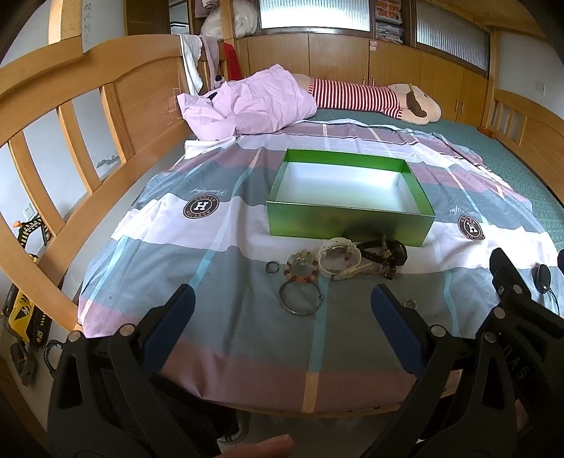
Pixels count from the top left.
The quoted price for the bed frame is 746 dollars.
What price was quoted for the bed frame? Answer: The quoted price for the bed frame is 746 dollars.
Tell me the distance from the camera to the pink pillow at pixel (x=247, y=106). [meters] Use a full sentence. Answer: The distance from the camera to the pink pillow at pixel (x=247, y=106) comes out to 0.714 m.
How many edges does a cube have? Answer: A cube has twelve edges.
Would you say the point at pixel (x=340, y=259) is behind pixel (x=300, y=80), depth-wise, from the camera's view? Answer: no
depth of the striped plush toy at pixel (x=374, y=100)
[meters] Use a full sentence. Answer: Relative to the camera, the striped plush toy at pixel (x=374, y=100) sits at a depth of 0.971 m.
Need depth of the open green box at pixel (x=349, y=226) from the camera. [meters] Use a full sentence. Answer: Relative to the camera, the open green box at pixel (x=349, y=226) sits at a depth of 0.327 m.
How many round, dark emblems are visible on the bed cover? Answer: Two round, dark emblems are visible on the bed cover.
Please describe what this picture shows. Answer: The picture shows a bed with a striped cover, on which an open green box and several pieces of jewellery have been placed, with black gripper parts visible in the foreground.
